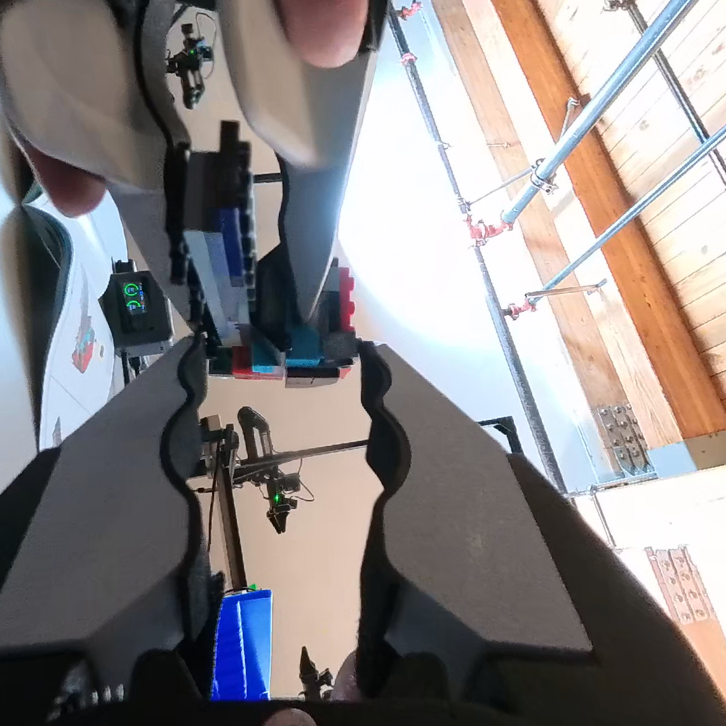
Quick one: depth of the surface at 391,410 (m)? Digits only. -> 0.107
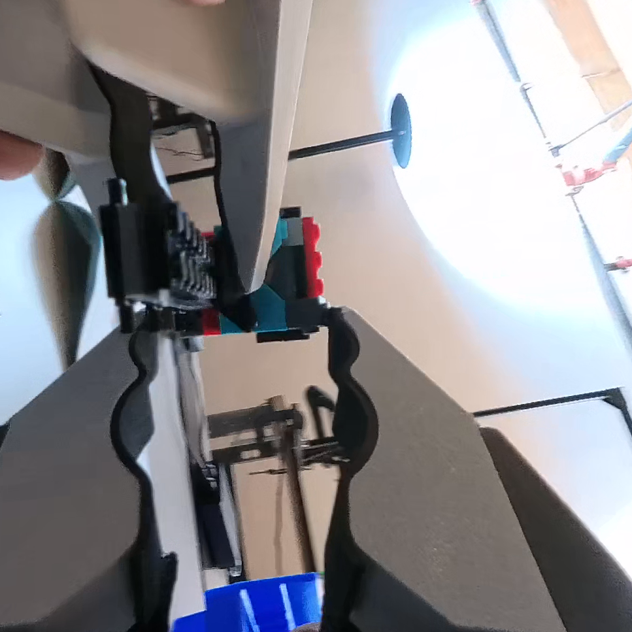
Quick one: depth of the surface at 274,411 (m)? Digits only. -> 1.715
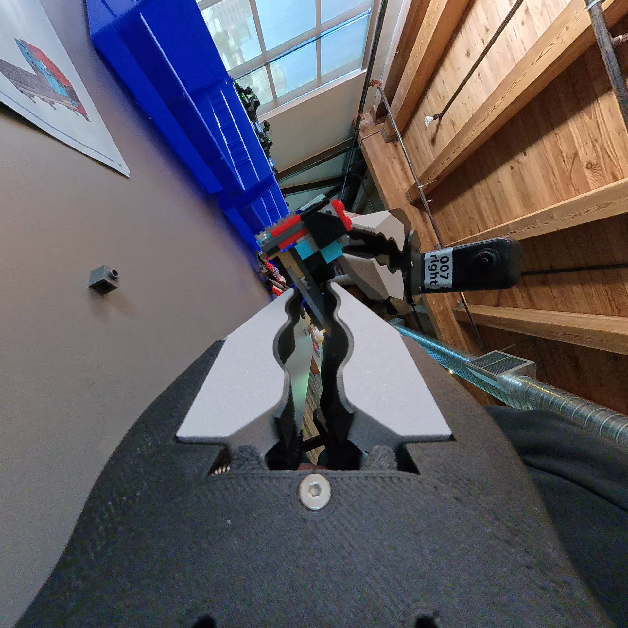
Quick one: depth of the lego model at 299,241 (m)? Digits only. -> 0.126
